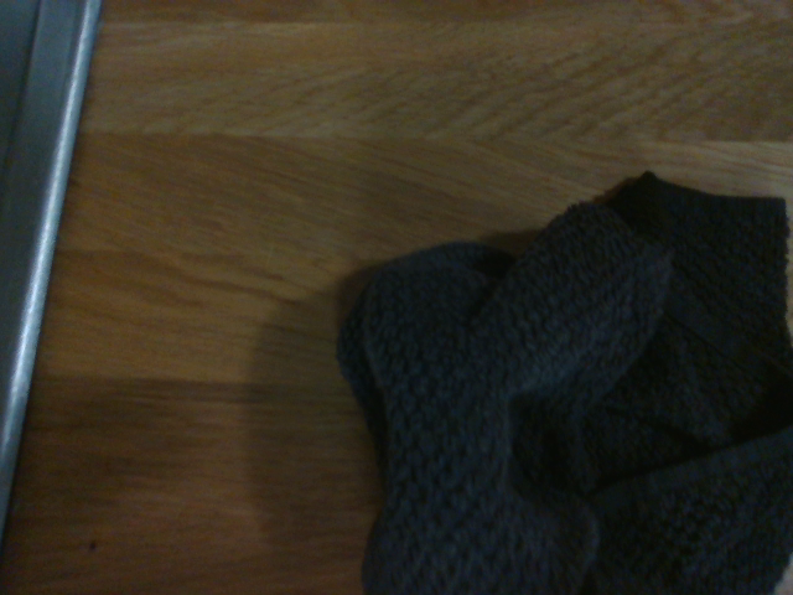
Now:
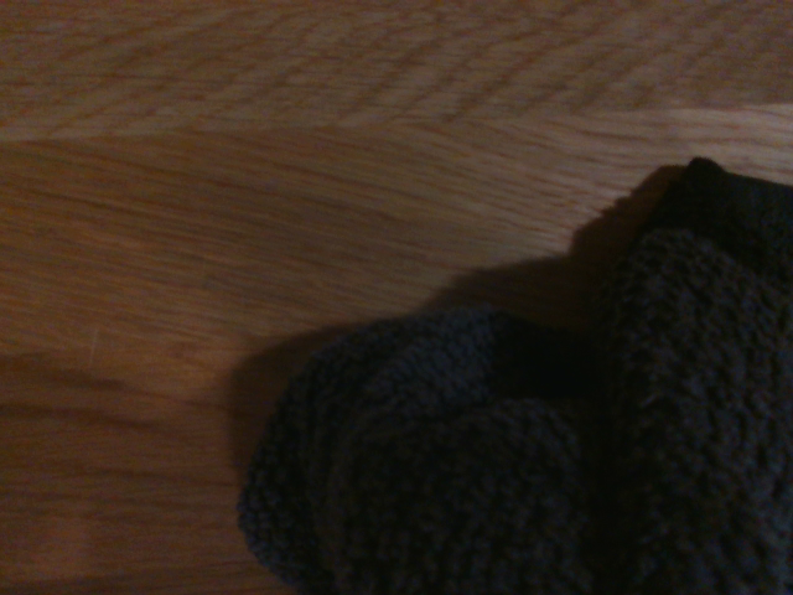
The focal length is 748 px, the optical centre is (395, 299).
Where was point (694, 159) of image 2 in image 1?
[644, 172]
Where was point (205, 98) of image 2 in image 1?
[347, 118]
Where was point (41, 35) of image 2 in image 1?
[260, 77]
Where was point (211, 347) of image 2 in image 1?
[334, 262]
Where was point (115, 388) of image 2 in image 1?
[279, 279]
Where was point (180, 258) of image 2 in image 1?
[322, 209]
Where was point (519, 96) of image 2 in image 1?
[539, 127]
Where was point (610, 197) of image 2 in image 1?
[590, 194]
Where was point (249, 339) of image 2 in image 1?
[356, 259]
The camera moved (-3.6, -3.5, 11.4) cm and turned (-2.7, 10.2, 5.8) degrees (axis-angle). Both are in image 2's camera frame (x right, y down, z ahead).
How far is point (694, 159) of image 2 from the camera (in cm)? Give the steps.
In image 1: (644, 172)
Lens distortion: small
Without the rotation = (644, 172) rotated by (2.7, -10.2, -5.8) degrees = (490, 124)
Disparity in x = 490 - 694 = -204 px
Pixels from centre = 490 - 395 = 95 px
Depth = (focal length · move right - pixels from centre · move ahead) / disparity = (748 · (-3.6) - 95 · 11.4) / (-204) = (-2692.8 - 1083) / (-204) = -3775.8 / (-204) = 18.5 cm
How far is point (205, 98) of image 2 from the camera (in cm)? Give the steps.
In image 1: (347, 118)
Lens distortion: small
Without the rotation = (347, 118) rotated by (2.7, -10.2, -5.8) degrees = (188, 87)
Disparity in x = 188 - 205 = -17 px
Pixels from centre = 188 - 395 = -207 px
Depth = (focal length · move right - pixels from centre · move ahead) / disparity = (748 · (-3.6) - (-207) · 11.4) / (-17) = (-2692.8 - (-2359.8)) / (-17) = -333 / (-17) = 19.6 cm
